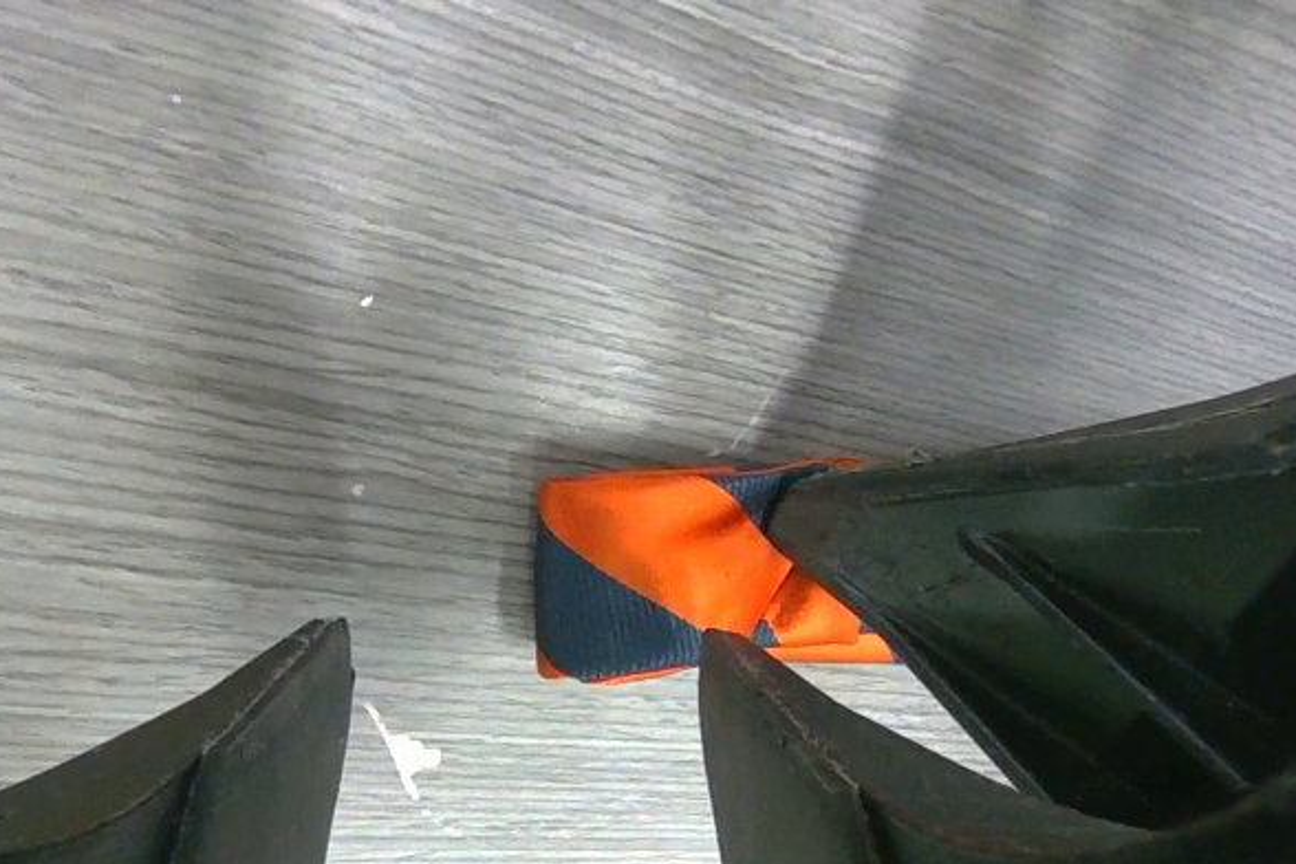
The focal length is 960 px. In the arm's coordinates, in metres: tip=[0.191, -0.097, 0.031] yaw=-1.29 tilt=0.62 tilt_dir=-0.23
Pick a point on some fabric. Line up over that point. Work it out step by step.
Fabric: pixel (657, 567)
Spot straight below the gripper: (482, 596)
Error right in the image ≈ 0.025 m
Error up in the image ≈ 0.008 m
Image right, in the arm's axes = (cos(yaw), sin(yaw)) = (cos(-1.29), sin(-1.29)) = (0.277, -0.961)
Image up, in the arm's axes = (-sin(yaw), cos(yaw)) = (0.961, 0.277)
Move = error right × image right + error up × image up = 0.025 × (0.277, -0.961) + 0.008 × (0.961, 0.277) = (0.015, -0.022) m
Goal = tip + move = (0.191, -0.097) + (0.015, -0.022) = (0.206, -0.119) m
Distance to move = √(0.015² + (-0.022)²) = 0.027 m
Already lined up (within 0.02 m)? 0.027 ≥ 0.02, so no
